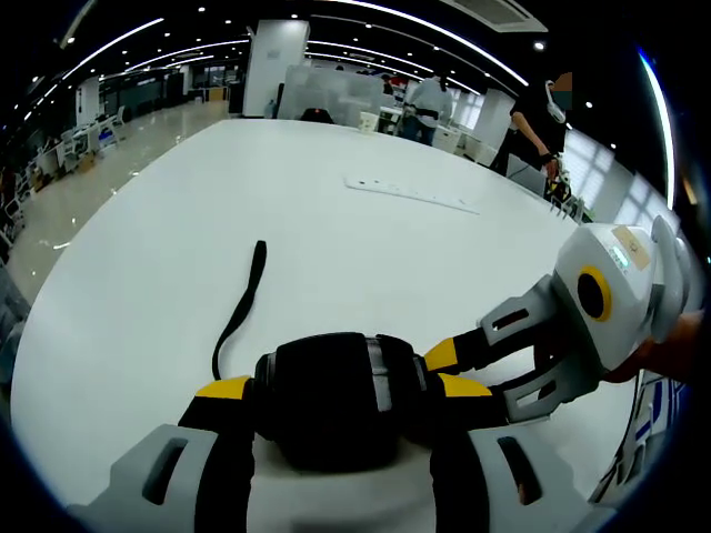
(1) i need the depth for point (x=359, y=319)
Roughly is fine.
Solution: roughly 8 inches
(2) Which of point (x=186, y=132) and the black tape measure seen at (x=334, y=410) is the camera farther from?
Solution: point (x=186, y=132)
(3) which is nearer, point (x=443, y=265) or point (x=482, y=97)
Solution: point (x=443, y=265)
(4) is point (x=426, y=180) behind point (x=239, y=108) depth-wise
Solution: no
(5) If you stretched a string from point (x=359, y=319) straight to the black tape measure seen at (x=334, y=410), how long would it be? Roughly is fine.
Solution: roughly 5 inches
